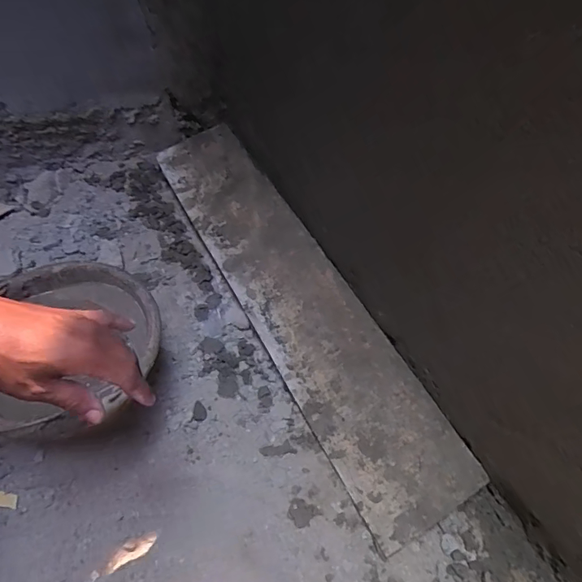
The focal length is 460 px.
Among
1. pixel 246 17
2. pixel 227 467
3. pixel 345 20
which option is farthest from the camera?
pixel 246 17

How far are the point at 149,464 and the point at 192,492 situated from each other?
74 millimetres

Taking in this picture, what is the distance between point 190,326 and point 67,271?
22.5cm

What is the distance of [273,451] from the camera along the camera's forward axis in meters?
0.677

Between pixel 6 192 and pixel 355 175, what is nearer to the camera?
pixel 355 175

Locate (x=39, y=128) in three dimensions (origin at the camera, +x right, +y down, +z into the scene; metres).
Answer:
(-0.490, -0.316, 0.893)

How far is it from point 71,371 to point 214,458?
0.370 m

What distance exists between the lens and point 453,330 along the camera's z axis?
1.961 ft

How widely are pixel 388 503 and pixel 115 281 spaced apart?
489mm

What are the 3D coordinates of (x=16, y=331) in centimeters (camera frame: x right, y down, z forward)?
(-19.3, 2.8, 32.3)

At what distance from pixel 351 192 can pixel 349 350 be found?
9.95 inches

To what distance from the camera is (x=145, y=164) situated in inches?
40.12

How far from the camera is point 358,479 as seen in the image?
0.641 m

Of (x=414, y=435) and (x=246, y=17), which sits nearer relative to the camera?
(x=414, y=435)

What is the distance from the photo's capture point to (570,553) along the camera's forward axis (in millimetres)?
531

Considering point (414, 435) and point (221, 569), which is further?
point (414, 435)

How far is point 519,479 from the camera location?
56.7cm

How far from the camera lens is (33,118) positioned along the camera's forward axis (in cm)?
87.4

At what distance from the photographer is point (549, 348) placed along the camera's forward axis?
441 millimetres

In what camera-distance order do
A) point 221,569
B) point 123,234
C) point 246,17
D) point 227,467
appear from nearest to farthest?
1. point 221,569
2. point 227,467
3. point 246,17
4. point 123,234

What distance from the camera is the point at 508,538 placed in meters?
0.615

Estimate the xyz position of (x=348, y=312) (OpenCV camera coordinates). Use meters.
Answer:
(0.096, 0.036, 0.765)

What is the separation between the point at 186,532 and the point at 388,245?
50.3 cm
